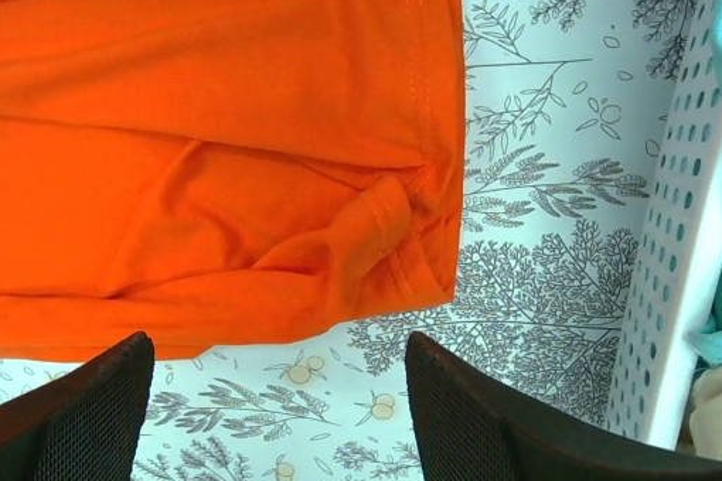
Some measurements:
Counting only the direction the gripper points, the flat hem seen at (425,65) is ahead of the jaw tips by 128 mm.
The lateral correction needed for the flat hem seen at (425,65) is to the right.
